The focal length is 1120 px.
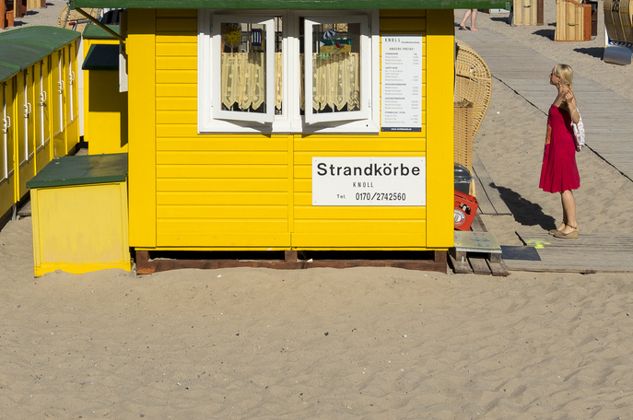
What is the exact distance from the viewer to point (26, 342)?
28.5 feet

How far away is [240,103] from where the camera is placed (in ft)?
31.6

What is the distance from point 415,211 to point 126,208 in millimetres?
2590

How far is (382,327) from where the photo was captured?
892cm

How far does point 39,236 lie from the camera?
400 inches

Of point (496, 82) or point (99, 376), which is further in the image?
point (496, 82)

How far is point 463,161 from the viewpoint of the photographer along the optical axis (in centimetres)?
1368

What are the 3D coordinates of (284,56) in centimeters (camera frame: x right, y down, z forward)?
(-28, -131, 948)

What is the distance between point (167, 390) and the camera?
781 centimetres

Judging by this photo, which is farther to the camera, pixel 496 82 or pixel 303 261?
pixel 496 82

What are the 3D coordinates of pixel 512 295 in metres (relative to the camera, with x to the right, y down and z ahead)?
(1.68, 0.72, 9.65)

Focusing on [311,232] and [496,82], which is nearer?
[311,232]

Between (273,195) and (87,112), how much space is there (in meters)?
4.54

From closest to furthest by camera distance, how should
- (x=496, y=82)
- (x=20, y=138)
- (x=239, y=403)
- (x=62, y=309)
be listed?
(x=239, y=403) < (x=62, y=309) < (x=20, y=138) < (x=496, y=82)

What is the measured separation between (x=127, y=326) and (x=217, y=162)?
1.64m

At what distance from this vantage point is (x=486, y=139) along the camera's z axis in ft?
55.2

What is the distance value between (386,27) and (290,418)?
148 inches

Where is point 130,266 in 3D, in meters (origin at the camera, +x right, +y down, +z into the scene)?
(-1.68, 0.50, 10.18)

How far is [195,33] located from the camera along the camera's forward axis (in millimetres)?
9501

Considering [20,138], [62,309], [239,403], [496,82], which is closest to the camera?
[239,403]

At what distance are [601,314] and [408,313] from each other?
5.14 feet

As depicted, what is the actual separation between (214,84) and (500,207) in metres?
4.40

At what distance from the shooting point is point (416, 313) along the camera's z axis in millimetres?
9213
